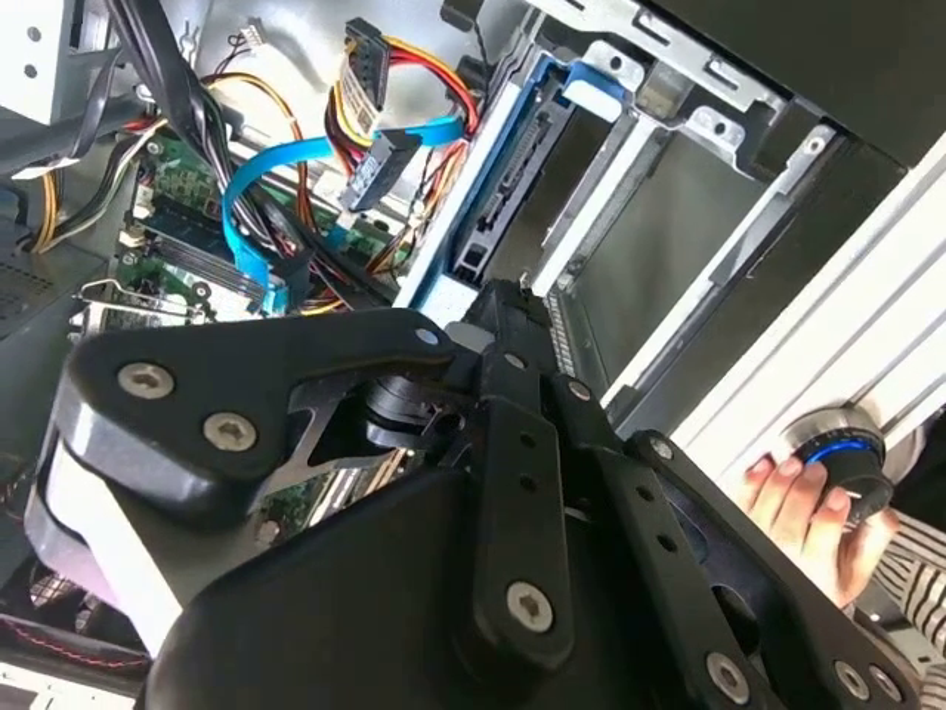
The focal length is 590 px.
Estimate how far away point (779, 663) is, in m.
0.084
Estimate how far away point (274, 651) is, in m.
0.053
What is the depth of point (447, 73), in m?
0.205
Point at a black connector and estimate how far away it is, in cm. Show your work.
Pixel: (392, 151)
Edges: (352, 210), (405, 131)
Span in the image = sqrt((405 - 352)^2 + (210 - 131)^2) = 95 px
True span: about 2.4 cm
Depth = focal length * true span / span in the image = 590 * 2.4 / 95 = 14.9 cm
